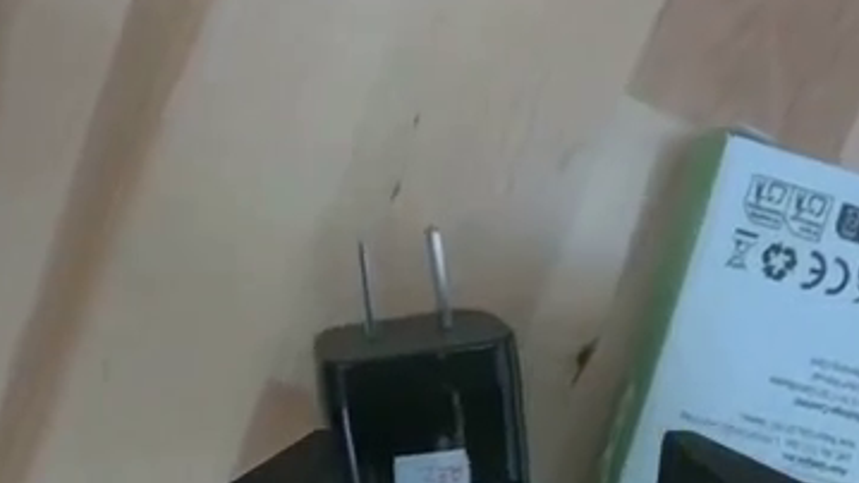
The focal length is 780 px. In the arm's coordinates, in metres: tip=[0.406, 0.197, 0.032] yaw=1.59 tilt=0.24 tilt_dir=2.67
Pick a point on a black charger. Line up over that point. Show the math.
Black charger: at (422, 445)
Spot straight below the gripper: (490, 432)
Offset right in the image ~ -0.011 m
Offset up in the image ~ -0.002 m
Image right, in the arm's axes = (cos(yaw), sin(yaw)) = (cos(1.59), sin(1.59)) = (-0.019, 1.000)
Image up, in the arm's axes = (-sin(yaw), cos(yaw)) = (-1.000, -0.019)
Move = offset right * image right + offset up * image up = -0.011 * (-0.019, 1.000) + (-0.002) * (-1.000, -0.019) = (0.002, -0.011) m
Target = tip + move = (0.406, 0.197) + (0.002, -0.011) = (0.408, 0.186) m
Length of the move = sqrt(0.002**2 + (-0.011)**2) = 0.011 m
Lined up before the move (within 0.02 m)? 0.011 < 0.02, so yes
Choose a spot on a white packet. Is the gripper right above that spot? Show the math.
White packet: at (850, 407)
Spot straight below the gripper: (490, 432)
Offset right in the image ~ 0.072 m
Offset up in the image ~ -0.003 m
Image right, in the arm's axes = (cos(yaw), sin(yaw)) = (cos(1.59), sin(1.59)) = (-0.019, 1.000)
Image up, in the arm's axes = (-sin(yaw), cos(yaw)) = (-1.000, -0.019)
Move = offset right * image right + offset up * image up = 0.072 * (-0.019, 1.000) + (-0.003) * (-1.000, -0.019) = (0.002, 0.072) m
Target = tip + move = (0.406, 0.197) + (0.002, 0.072) = (0.408, 0.269) m
Length of the move = sqrt(0.002**2 + 0.072**2) = 0.072 m
Lined up (within 0.02 m)? 0.072 >= 0.02, so no
